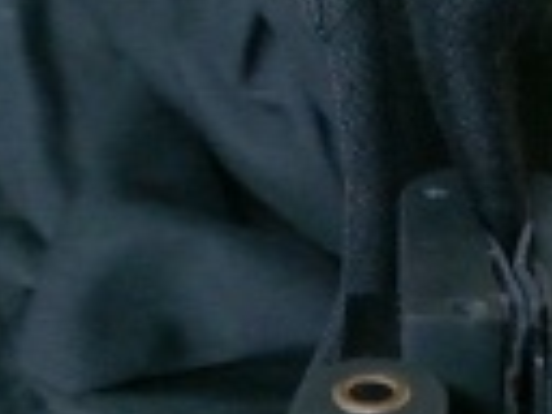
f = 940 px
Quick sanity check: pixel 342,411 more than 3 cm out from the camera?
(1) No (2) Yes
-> (2) Yes
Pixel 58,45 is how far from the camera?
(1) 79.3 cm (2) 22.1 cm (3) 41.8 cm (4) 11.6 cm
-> (2) 22.1 cm
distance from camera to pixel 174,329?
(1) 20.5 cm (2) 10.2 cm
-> (1) 20.5 cm
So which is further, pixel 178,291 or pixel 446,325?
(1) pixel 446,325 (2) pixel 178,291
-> (2) pixel 178,291
